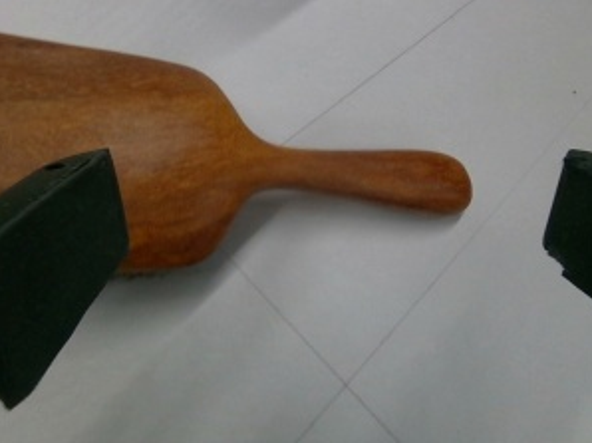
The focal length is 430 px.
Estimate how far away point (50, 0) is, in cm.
20.7
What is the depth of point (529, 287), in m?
0.199
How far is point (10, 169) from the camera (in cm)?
12.7
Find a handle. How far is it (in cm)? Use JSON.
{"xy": [410, 179], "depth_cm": 18.4}
